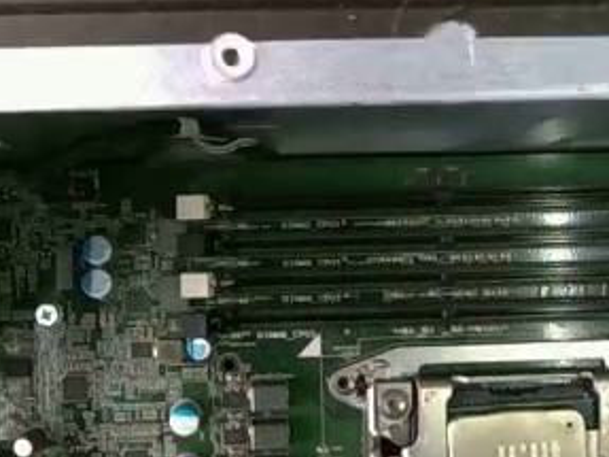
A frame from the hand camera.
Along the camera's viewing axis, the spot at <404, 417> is 23 centimeters out.
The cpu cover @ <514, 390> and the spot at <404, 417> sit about 3 centimeters from each other.
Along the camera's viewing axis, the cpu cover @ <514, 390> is 24 centimeters out.
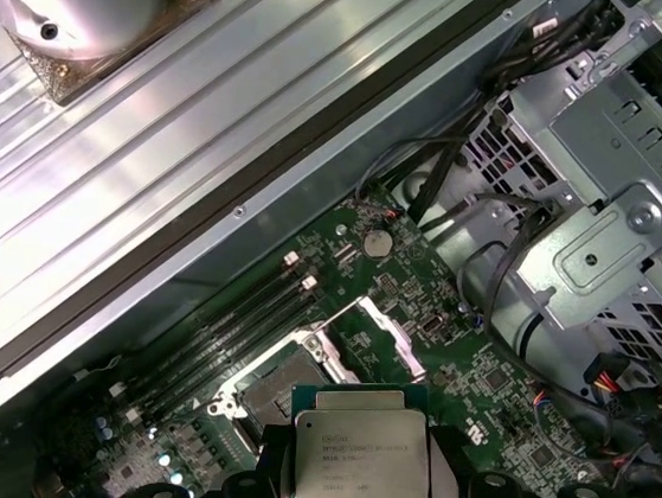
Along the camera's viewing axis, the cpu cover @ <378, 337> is 33 centimeters out.
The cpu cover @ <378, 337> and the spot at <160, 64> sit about 28 centimeters from each other.
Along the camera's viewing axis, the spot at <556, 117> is 26 centimeters out.
